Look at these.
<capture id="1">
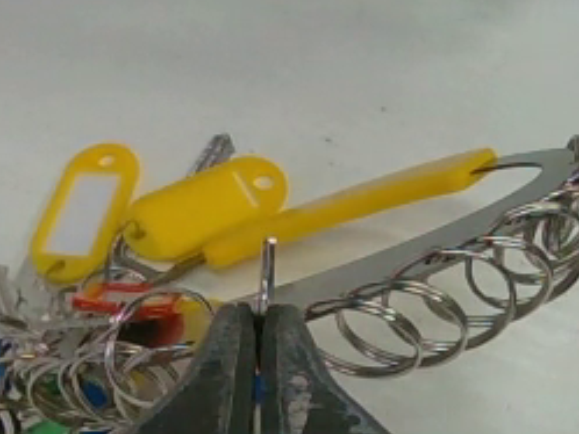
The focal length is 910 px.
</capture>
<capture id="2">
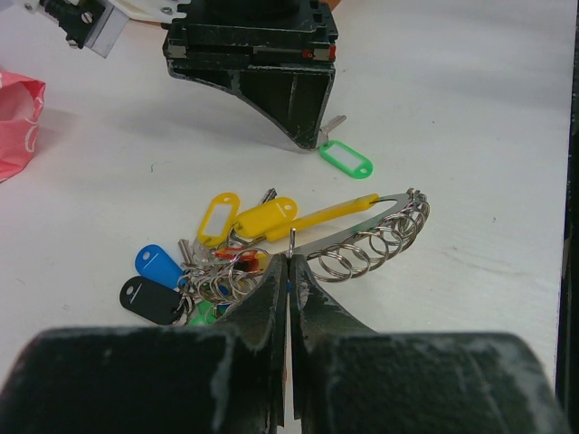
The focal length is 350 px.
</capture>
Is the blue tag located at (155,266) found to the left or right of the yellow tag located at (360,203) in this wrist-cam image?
left
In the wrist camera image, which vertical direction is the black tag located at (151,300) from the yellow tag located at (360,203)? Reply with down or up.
down
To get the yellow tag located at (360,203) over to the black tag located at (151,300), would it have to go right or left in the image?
left
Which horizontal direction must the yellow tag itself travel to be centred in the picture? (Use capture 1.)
right
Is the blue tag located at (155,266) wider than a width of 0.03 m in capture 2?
no
